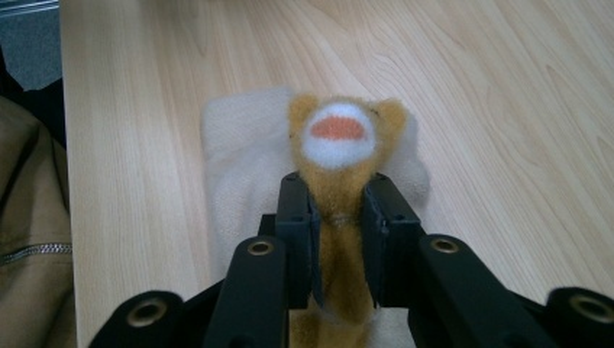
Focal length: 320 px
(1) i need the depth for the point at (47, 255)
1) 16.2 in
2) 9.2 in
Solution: 2
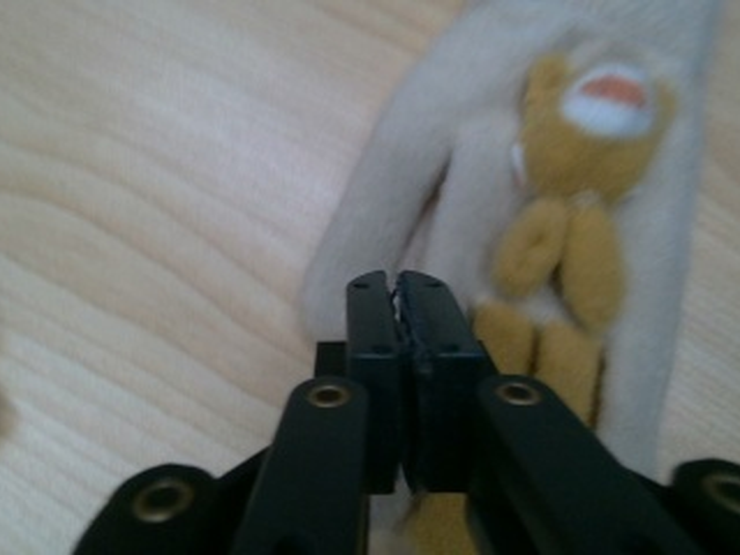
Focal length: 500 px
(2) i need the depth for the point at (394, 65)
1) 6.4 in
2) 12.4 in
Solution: 1
